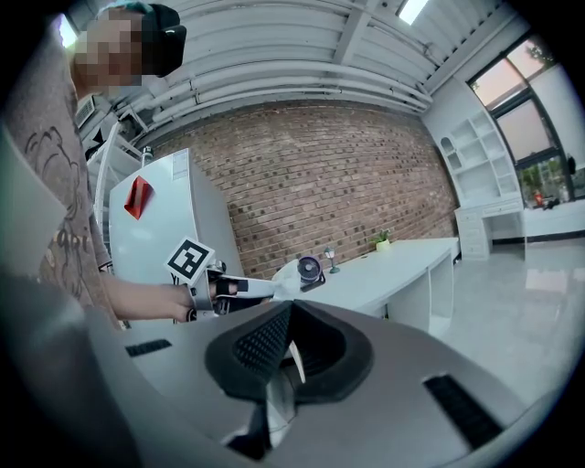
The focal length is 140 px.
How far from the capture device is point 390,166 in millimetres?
1267

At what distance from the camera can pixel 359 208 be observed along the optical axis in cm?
115.9

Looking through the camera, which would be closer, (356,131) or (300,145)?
(300,145)

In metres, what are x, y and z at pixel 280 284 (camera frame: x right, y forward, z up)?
(-0.022, 0.216, -0.086)

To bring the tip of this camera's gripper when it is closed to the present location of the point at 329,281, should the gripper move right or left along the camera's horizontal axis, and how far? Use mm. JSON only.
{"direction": "right", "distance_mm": 226}

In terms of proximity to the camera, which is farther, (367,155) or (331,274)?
(367,155)

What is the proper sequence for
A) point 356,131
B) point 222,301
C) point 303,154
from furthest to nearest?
point 356,131
point 303,154
point 222,301

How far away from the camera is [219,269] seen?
8.54 inches

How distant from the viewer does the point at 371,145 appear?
125.9 centimetres

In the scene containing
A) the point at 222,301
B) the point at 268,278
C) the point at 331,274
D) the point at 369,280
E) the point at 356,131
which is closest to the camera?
the point at 222,301

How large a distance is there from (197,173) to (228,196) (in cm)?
51.3

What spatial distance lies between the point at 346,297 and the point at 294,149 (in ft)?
3.94

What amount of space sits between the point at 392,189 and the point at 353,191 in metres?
0.51

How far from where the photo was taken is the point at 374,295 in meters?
0.49

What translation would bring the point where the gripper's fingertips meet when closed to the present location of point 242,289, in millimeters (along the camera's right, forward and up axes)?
(-73, 94, -37)

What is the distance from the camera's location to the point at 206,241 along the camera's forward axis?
488 millimetres

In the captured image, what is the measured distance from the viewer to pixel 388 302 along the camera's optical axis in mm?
959

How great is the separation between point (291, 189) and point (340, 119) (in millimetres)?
1069

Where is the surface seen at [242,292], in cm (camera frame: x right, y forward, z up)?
(-8.0, 19.9, -9.4)

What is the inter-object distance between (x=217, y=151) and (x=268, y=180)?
57.0 cm

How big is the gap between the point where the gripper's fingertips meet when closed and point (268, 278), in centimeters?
97.0

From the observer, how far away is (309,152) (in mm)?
1148

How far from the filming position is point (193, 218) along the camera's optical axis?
413 mm

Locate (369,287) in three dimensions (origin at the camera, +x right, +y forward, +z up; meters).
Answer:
(0.350, 0.567, -0.257)

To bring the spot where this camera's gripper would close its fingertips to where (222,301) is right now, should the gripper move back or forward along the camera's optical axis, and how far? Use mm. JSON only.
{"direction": "forward", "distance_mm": 103}

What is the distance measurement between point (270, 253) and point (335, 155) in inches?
41.90
